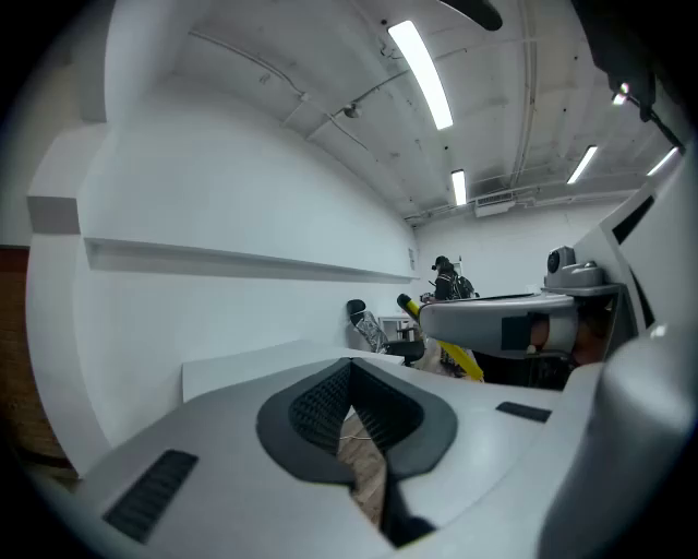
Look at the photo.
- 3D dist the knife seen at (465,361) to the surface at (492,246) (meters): 4.9
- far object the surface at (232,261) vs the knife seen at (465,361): surface at (232,261)
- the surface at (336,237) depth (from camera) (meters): 1.8
